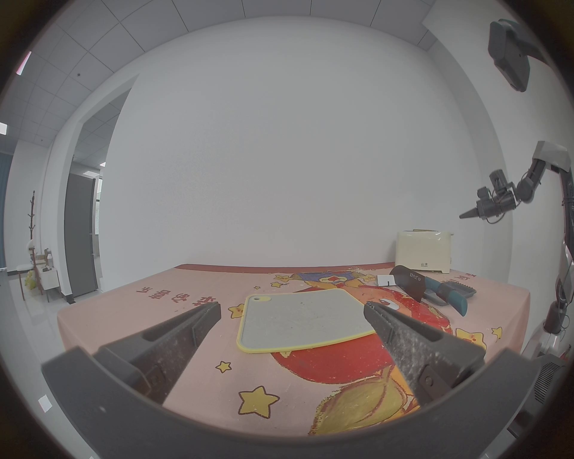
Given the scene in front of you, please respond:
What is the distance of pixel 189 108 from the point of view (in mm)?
651

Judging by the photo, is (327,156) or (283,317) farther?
(327,156)

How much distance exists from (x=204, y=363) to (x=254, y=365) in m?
0.068

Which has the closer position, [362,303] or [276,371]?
[276,371]

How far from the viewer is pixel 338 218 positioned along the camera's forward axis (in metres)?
0.673

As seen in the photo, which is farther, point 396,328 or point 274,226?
point 274,226

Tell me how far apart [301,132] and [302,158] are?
0.137 m

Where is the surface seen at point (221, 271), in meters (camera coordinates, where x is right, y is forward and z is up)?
(-0.258, 0.582, -0.170)

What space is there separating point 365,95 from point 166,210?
1.259 meters

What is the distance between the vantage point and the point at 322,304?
1.060 feet

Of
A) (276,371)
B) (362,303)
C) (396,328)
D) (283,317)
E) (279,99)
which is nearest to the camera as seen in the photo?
(396,328)

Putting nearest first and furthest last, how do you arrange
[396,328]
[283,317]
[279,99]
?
[396,328] → [283,317] → [279,99]

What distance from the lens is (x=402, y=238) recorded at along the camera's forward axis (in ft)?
1.721

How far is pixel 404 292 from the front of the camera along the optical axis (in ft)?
1.106

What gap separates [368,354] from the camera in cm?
16.1

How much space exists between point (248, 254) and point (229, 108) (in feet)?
2.477

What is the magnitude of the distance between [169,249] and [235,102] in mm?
840

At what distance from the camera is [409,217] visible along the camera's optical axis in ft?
2.195

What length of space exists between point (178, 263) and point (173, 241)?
113mm

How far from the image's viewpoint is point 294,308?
0.309 metres

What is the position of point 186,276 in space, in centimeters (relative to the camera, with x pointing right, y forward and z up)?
(-36.3, 49.0, -17.2)

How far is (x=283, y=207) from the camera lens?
2.217 feet

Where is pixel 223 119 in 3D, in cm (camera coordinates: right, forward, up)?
(-32.2, 66.0, 56.0)
